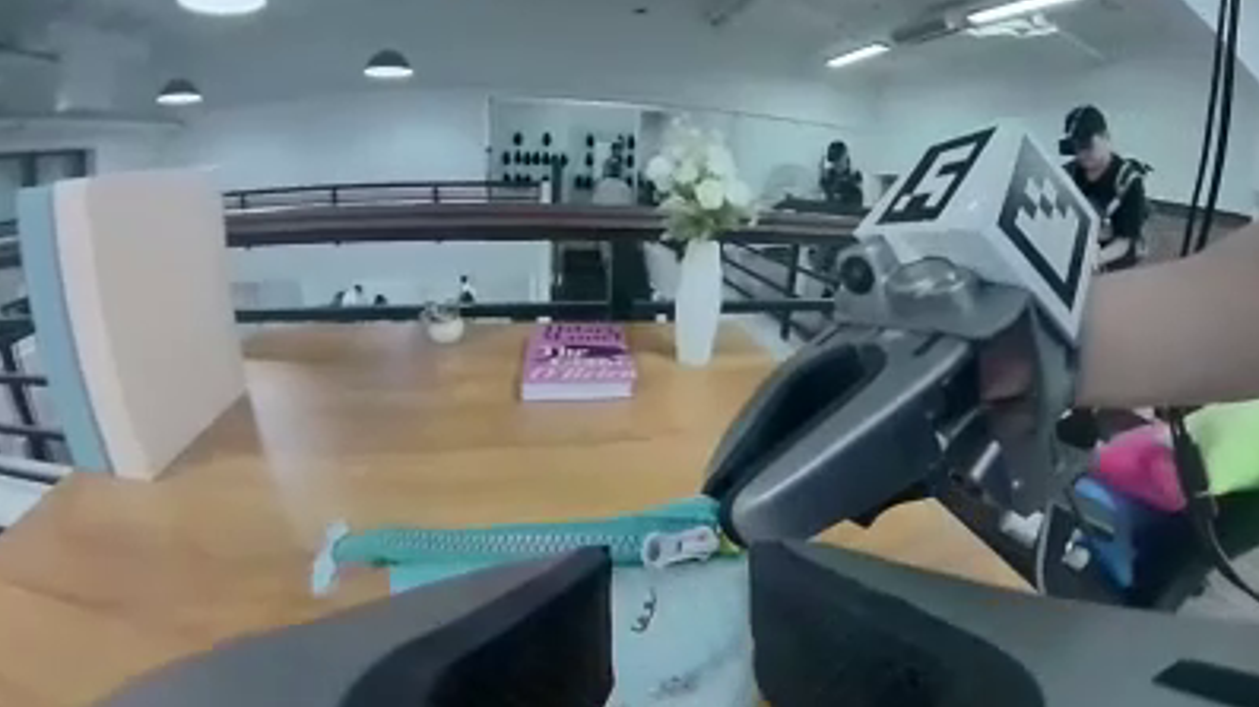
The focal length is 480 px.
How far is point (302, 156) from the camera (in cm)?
506.7
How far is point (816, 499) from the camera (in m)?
0.148
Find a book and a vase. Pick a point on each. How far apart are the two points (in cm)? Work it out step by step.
Book: at (575, 356), depth ≈ 72.9 cm
Vase: at (702, 290), depth ≈ 77.5 cm
Difference across the image ≈ 22.5 cm
Depth difference = 77.5 − 72.9 = 4.6 cm
Distance = √(difference across the image² + depth difference²) = √(22.5² + 4.6²) = 23.0 cm
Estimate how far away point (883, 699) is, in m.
0.059
